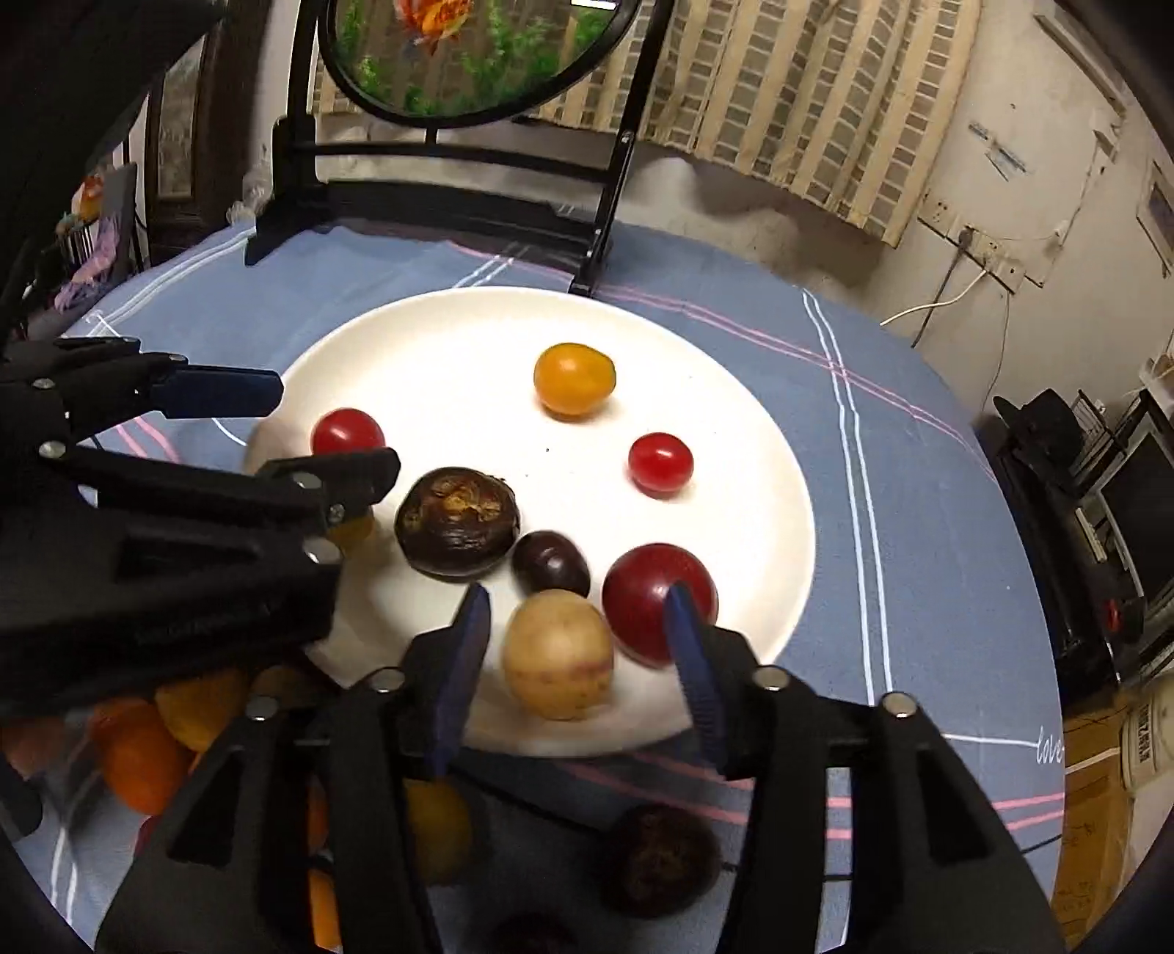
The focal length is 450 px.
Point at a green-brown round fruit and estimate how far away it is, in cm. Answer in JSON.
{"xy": [458, 521], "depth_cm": 14.9}
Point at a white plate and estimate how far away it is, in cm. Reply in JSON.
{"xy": [442, 365], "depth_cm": 23.9}
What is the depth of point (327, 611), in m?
0.07
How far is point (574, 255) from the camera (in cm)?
35.5
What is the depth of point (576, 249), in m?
0.35
